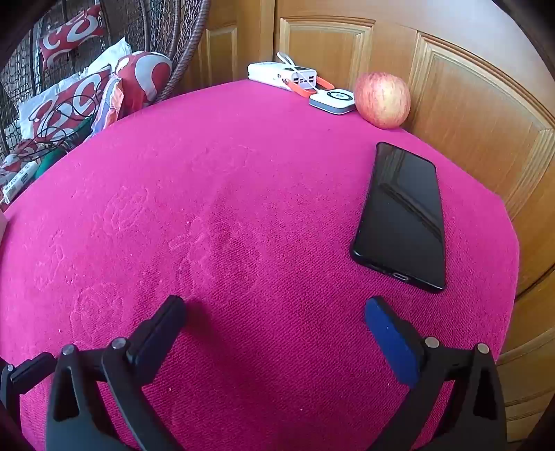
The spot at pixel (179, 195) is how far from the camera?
17.0 centimeters
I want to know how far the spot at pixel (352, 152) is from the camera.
20.6 centimeters
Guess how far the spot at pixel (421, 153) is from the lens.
21.3 centimeters
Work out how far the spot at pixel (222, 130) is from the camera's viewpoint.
23.6 centimeters
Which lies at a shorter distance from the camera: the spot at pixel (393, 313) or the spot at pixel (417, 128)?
the spot at pixel (393, 313)
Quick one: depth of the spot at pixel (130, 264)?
13.0 centimeters
